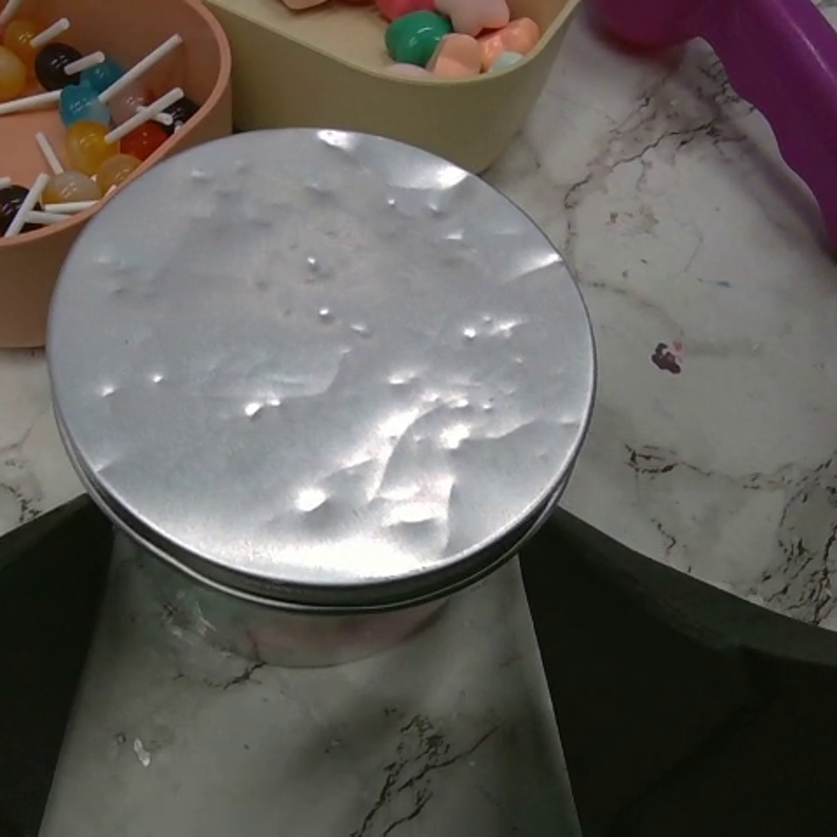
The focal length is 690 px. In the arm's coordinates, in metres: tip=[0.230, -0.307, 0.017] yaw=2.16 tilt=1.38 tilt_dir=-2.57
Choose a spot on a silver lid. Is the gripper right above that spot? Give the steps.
Silver lid: pixel (321, 347)
Where the gripper would land: (313, 513)
Error right in the image ~ -0.002 m
Error up in the image ~ 0.004 m
Image right, in the arm's axes = (cos(yaw), sin(yaw)) = (cos(2.16), sin(2.16)) = (-0.556, 0.831)
Image up, in the arm's axes = (-sin(yaw), cos(yaw)) = (-0.831, -0.556)
Move = error right * image right + error up * image up = -0.002 * (-0.556, 0.831) + 0.004 * (-0.831, -0.556) = (-0.002, -0.004) m
New position = tip + move = (0.230, -0.307) + (-0.002, -0.004) = (0.228, -0.311) m
Length of the move = sqrt((-0.002)**2 + (-0.004)**2) = 0.004 m
Lined up (within 0.02 m)? 0.004 < 0.02, so yes
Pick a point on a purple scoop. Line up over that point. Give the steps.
Purple scoop: pixel (782, 53)
Where the gripper would land: (313, 513)
Error right in the image ~ 0.137 m
Error up in the image ~ 0.144 m
Image right, in the arm's axes = (cos(yaw), sin(yaw)) = (cos(2.16), sin(2.16)) = (-0.556, 0.831)
Image up, in the arm's axes = (-sin(yaw), cos(yaw)) = (-0.831, -0.556)
Move = error right * image right + error up * image up = 0.137 * (-0.556, 0.831) + 0.144 * (-0.831, -0.556) = (-0.196, 0.034) m
New position = tip + move = (0.230, -0.307) + (-0.196, 0.034) = (0.034, -0.273) m
Length of the move = sqrt((-0.196)**2 + 0.034**2) = 0.199 m
Lined up before moving (within 0.02 m)? 0.199 >= 0.02, so no
